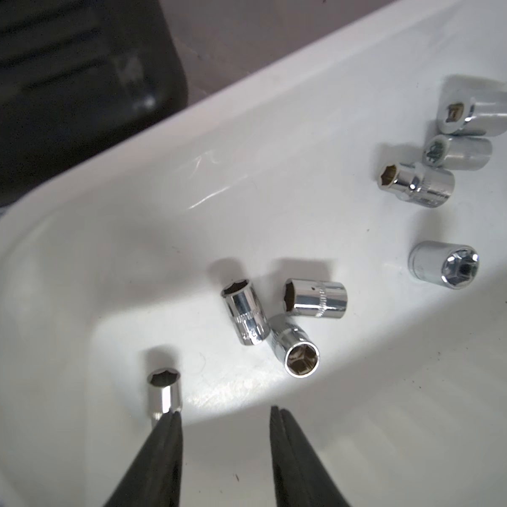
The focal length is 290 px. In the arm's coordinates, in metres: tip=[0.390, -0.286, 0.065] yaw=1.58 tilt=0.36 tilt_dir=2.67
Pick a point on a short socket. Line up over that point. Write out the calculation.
Short socket: pixel (420, 183)
Where the gripper would land: (212, 359)
Offset right in the image ≈ 0.093 m
Offset up in the image ≈ 0.077 m
Image right, in the arm's axes = (cos(yaw), sin(yaw)) = (cos(1.58), sin(1.58)) = (-0.009, 1.000)
Image up, in the arm's axes = (-sin(yaw), cos(yaw)) = (-1.000, -0.009)
Move = offset right × image right + offset up × image up = 0.093 × (-0.009, 1.000) + 0.077 × (-1.000, -0.009) = (-0.078, 0.092) m
Target = tip + move = (0.390, -0.286) + (-0.078, 0.092) = (0.312, -0.194) m
Length of the move = √((-0.078)² + 0.092²) = 0.121 m
Already lined up (within 0.02 m)? 0.121 ≥ 0.02, so no
